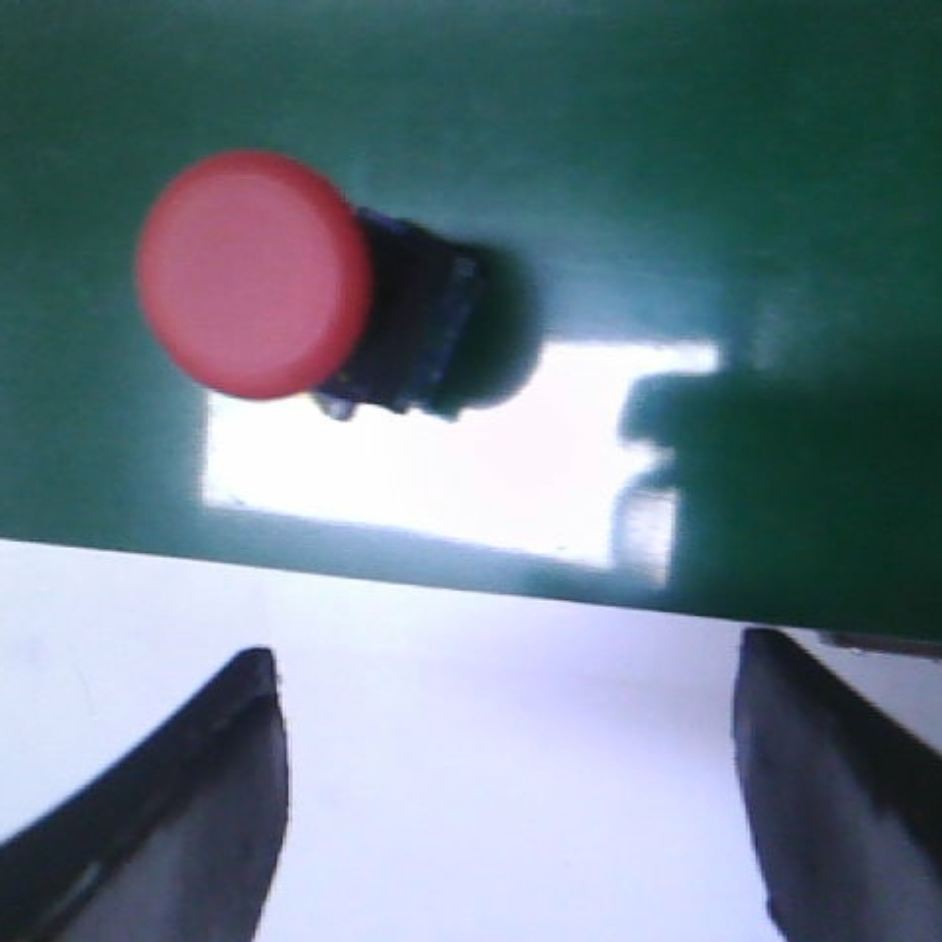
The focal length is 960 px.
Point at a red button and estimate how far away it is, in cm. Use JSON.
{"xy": [252, 260], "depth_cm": 15.4}
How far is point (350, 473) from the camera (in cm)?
22.3
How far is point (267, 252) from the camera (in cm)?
15.3
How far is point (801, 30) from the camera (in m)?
0.198
